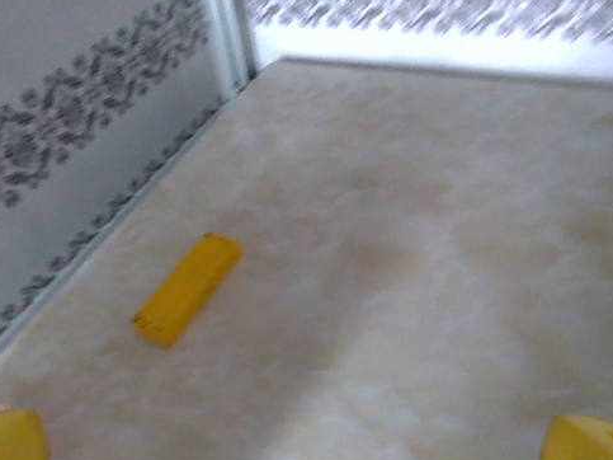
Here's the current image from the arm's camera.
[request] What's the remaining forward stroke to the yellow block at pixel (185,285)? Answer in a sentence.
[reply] The yellow block at pixel (185,285) is 23.2 cm ahead.
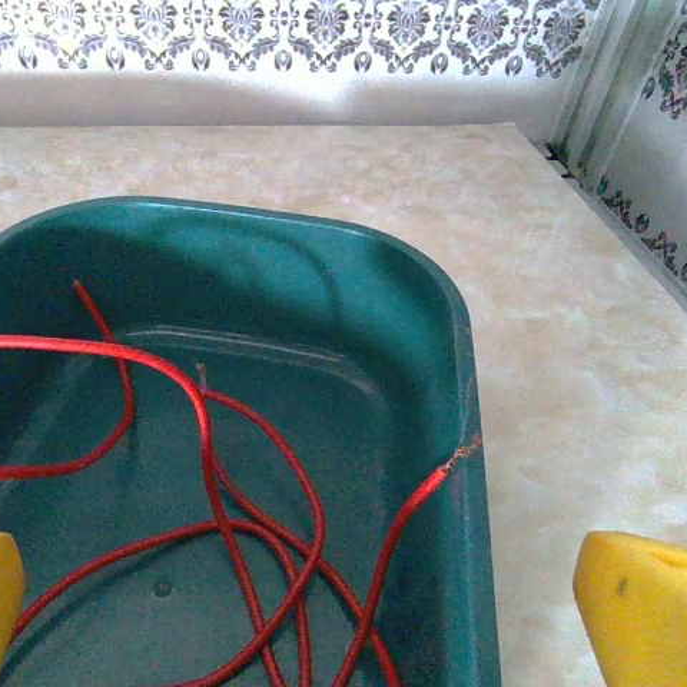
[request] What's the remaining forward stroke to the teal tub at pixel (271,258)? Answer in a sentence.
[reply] The teal tub at pixel (271,258) is 14.6 cm ahead.
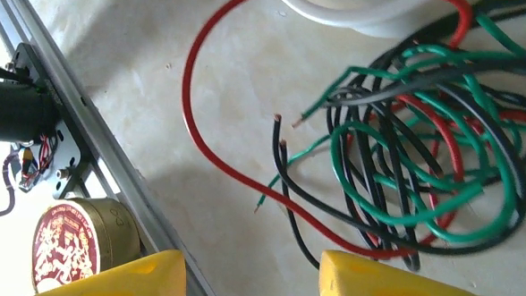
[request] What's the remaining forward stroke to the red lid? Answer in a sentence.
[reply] The red lid is 14.7 cm ahead.
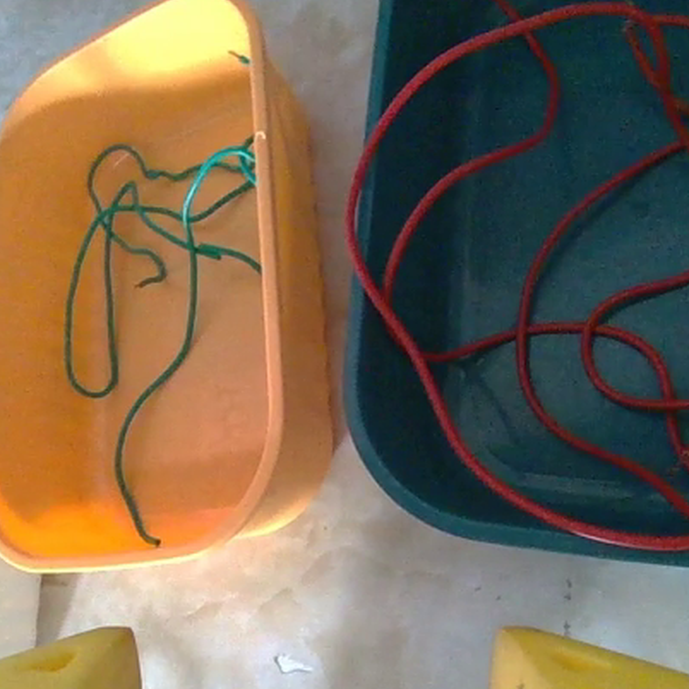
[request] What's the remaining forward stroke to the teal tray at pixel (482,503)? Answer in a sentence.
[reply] The teal tray at pixel (482,503) is 11.2 cm ahead.
